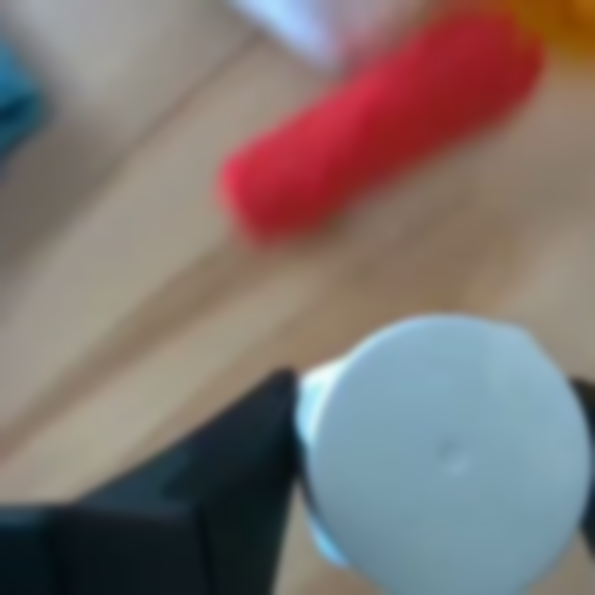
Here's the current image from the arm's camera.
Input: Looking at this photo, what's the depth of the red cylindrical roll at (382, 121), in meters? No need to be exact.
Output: approx. 0.18 meters
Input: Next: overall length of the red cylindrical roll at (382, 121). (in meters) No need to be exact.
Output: approx. 0.12 meters
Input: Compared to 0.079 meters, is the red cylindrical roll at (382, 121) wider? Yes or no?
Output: no
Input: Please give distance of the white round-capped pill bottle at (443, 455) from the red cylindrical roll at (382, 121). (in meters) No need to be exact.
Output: approx. 0.13 meters
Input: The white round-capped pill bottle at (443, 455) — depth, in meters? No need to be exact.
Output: approx. 0.08 meters
